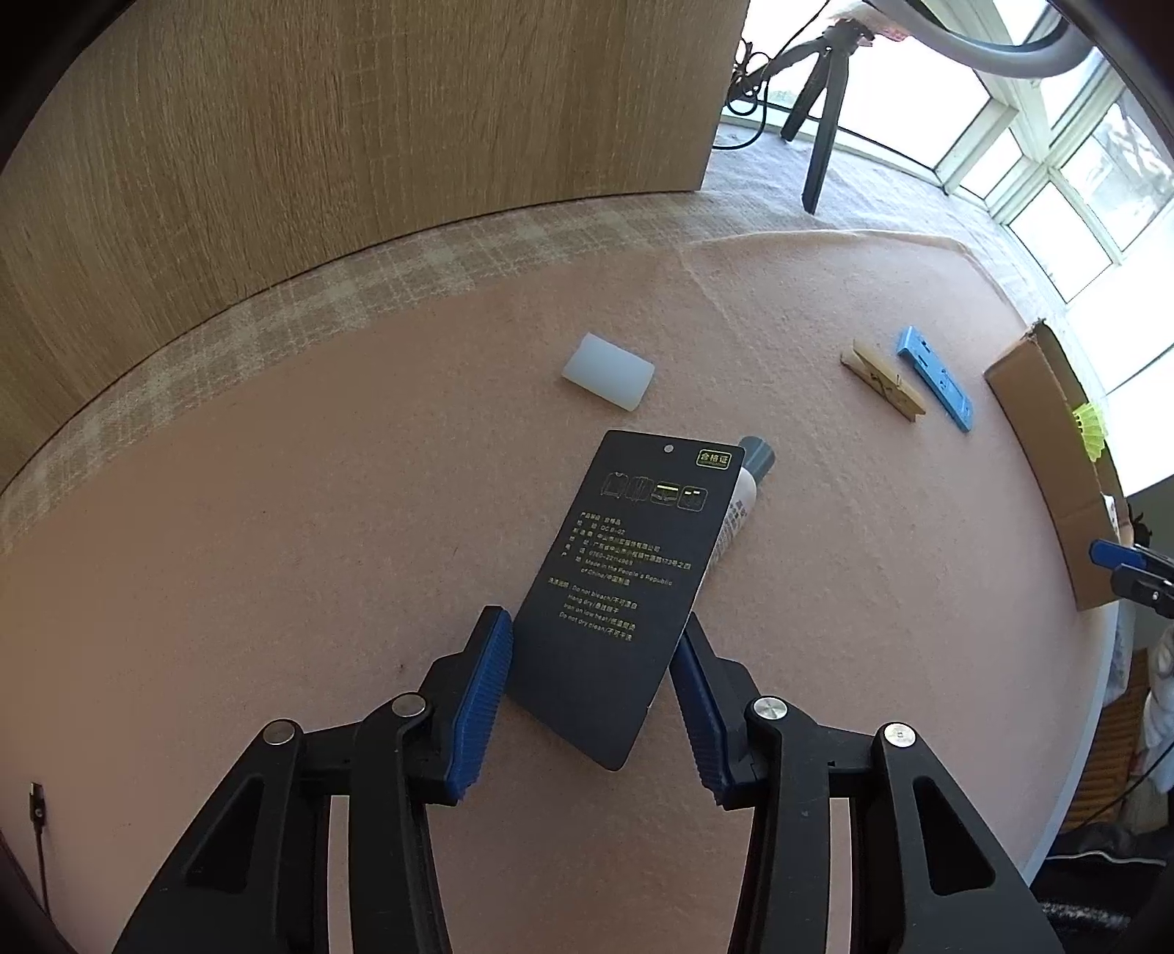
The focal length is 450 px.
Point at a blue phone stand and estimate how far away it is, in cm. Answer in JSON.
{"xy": [936, 379], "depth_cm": 22.2}
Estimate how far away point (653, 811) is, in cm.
11.6
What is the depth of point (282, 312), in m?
0.146
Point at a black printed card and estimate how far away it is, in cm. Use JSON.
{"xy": [639, 573], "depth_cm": 11.9}
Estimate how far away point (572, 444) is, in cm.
15.3
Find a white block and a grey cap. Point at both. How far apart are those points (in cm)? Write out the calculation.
White block: at (607, 371), depth ≈ 15.3 cm
Grey cap: at (759, 458), depth ≈ 15.0 cm
Difference in the image plane ≈ 6.1 cm
Depth difference = 15.3 − 15.0 = 0.3 cm
Distance = √(difference in the image plane² + depth difference²) = √(6.1² + 0.3²) = 6.1 cm
